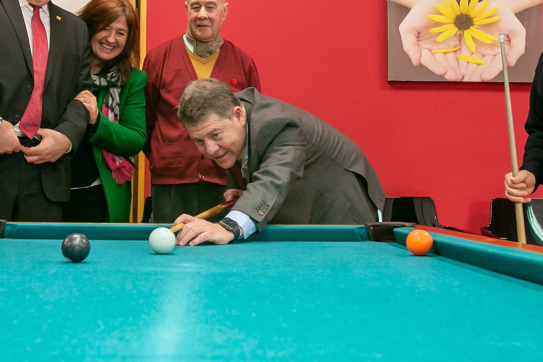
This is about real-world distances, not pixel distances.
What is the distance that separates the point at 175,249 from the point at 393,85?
2.51 m

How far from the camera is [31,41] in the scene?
7.40ft

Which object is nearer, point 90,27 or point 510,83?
point 90,27

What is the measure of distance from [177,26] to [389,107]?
4.50 feet

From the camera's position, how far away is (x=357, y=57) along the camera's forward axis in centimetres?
386

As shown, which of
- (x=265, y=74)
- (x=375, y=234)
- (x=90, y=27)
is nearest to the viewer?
(x=375, y=234)

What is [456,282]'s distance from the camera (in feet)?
4.23

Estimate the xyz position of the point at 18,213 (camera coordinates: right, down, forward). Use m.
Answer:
(-0.91, 0.12, 2.18)

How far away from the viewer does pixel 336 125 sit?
3.87 m

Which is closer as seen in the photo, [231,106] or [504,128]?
[231,106]

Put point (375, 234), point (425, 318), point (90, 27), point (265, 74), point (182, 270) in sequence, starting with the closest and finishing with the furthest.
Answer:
1. point (425, 318)
2. point (182, 270)
3. point (375, 234)
4. point (90, 27)
5. point (265, 74)

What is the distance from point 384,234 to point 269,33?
6.94ft

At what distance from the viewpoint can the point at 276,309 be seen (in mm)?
991

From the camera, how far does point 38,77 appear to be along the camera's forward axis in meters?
2.24

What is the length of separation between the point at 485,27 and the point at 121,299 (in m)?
3.40

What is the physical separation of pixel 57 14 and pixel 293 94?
178cm

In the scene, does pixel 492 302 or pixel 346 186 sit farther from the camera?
pixel 346 186

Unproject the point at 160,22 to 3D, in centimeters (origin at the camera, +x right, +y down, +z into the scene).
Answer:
(-67, -95, 372)

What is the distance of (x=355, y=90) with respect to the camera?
387 cm

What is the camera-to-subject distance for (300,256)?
1621 mm

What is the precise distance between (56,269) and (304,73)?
8.98 ft

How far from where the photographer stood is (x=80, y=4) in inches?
171

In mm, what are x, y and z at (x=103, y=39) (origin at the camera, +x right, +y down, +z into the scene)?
(-707, -596, 2580)
